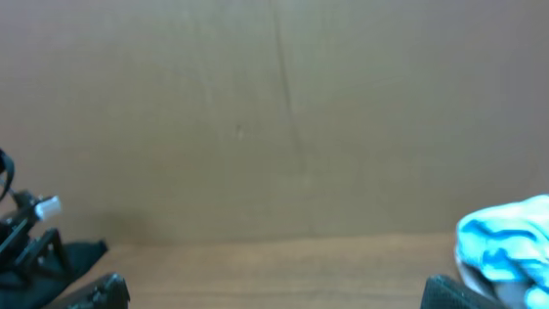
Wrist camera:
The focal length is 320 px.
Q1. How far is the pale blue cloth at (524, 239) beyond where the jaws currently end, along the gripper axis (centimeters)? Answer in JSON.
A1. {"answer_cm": 21}

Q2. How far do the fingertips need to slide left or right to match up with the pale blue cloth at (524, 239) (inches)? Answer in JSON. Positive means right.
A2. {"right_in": 10}

